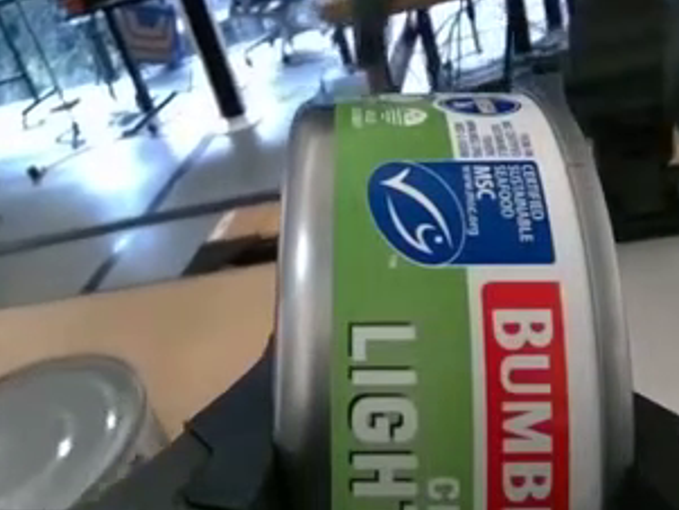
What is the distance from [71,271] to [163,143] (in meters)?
1.230

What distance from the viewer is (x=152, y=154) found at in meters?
3.735

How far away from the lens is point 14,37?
4.031m

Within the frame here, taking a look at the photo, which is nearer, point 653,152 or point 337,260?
point 337,260

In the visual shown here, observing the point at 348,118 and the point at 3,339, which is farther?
the point at 3,339

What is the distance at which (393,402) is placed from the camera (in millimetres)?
66

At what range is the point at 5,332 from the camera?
345mm

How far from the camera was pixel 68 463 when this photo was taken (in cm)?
19.2

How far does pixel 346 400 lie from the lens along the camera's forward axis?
6.6cm

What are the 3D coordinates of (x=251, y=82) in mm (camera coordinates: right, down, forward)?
(-468, -917, 3874)

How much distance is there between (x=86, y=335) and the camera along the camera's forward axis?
0.323 metres

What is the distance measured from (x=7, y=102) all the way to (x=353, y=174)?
4.618m

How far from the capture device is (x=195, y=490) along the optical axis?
62mm

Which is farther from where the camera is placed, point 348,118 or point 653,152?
point 653,152

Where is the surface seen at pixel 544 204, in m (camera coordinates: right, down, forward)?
(0.021, -0.005, 0.074)

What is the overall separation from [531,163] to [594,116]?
0.461m

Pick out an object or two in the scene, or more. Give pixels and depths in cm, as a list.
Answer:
- green-labelled tin (447, 330): 6.8 cm
- labelled side wall (452, 396): 6.6 cm

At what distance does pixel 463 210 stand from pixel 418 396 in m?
0.020
